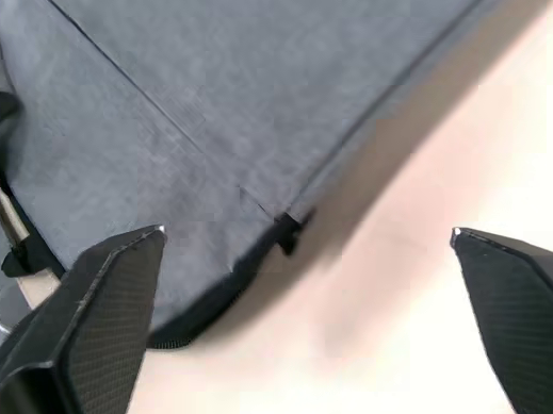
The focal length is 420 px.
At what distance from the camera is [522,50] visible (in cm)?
13.7

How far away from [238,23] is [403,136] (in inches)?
3.19

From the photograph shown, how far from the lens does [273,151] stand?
148 mm

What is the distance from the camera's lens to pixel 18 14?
0.823 feet

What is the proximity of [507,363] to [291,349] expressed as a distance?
0.08 metres

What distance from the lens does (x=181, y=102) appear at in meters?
0.17

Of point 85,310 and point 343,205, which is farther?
point 343,205

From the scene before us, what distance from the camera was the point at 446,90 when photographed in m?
0.14

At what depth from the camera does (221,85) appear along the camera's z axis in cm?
16.6

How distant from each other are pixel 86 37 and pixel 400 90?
0.17 m

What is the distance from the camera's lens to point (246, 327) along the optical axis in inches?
6.13

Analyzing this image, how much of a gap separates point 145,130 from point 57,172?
63mm

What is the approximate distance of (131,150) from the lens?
18.3 cm

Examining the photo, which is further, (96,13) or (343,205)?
(96,13)

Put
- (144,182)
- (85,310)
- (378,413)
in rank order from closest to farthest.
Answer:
(85,310) → (378,413) → (144,182)

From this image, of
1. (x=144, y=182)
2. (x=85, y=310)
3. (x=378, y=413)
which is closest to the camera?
(x=85, y=310)

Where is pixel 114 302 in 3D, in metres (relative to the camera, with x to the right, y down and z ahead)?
(-0.028, 0.016, 0.071)

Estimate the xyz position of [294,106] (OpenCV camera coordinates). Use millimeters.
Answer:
(6, -36, 149)

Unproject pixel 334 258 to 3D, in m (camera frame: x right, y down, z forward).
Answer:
(0.020, 0.018, 0.146)

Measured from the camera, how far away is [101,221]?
0.606ft

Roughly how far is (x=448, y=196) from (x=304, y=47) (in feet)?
0.24

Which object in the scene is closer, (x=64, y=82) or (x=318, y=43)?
(x=318, y=43)

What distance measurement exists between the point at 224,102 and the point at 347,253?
0.245 ft
